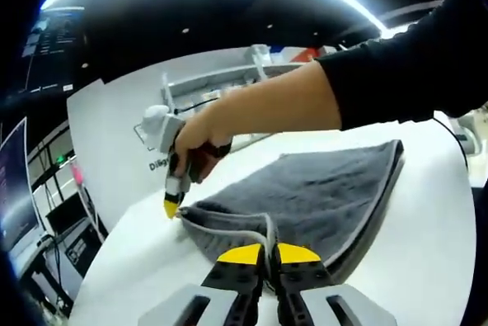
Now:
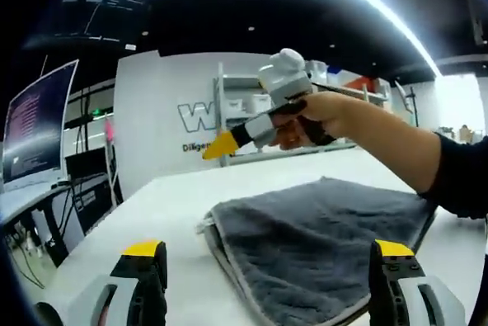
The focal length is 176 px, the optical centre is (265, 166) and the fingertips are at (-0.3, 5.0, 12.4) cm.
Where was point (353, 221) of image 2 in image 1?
[313, 192]
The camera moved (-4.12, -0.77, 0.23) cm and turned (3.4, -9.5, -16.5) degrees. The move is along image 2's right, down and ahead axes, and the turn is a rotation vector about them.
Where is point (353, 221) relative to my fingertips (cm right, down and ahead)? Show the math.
Same point in image 1: (313, 192)
Lens distortion: too large to triangulate
Depth by eye ≈ 23.7 cm
Right of the camera ≈ 13.5 cm
Down from the camera ≈ 8.5 cm
Offset = (right, down, depth) - fingertips = (13.5, 8.5, 23.7) - (-0.3, 5.0, 12.4) = (13.8, 3.5, 11.3) cm
Is that point where the fingertips would close? no
